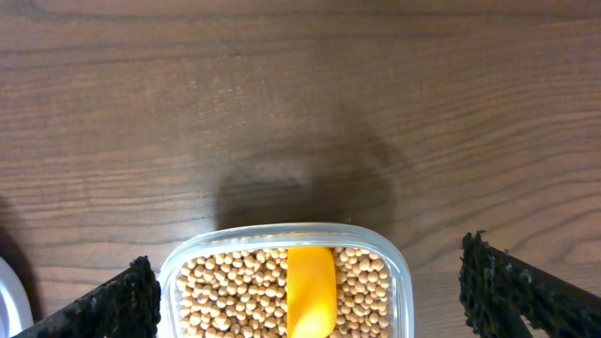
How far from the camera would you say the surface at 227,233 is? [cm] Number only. 18.8
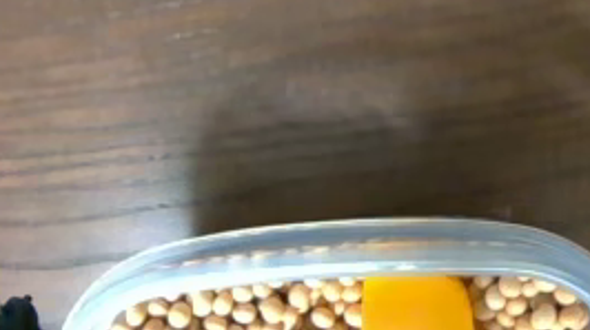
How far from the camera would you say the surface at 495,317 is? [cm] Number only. 19.8
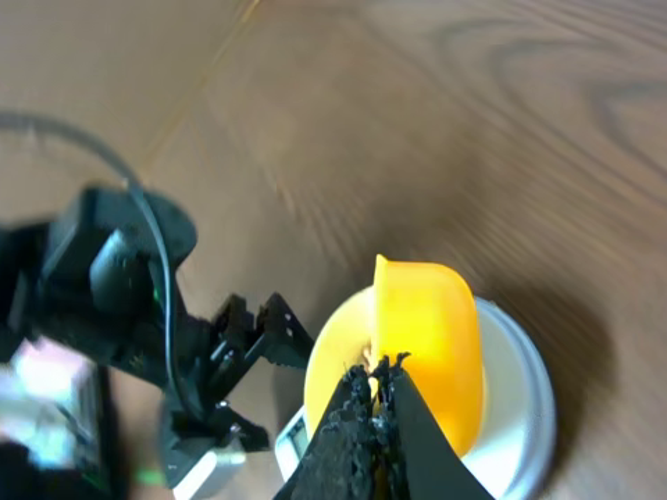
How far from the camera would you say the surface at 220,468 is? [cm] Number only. 27.9
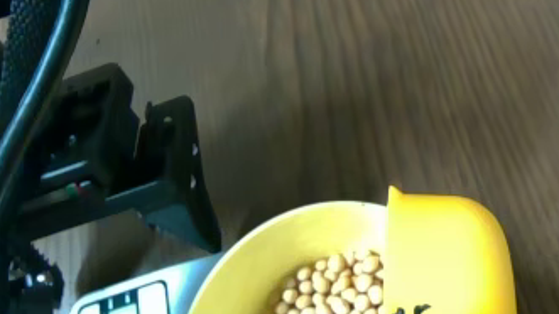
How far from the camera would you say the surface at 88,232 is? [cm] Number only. 34.1
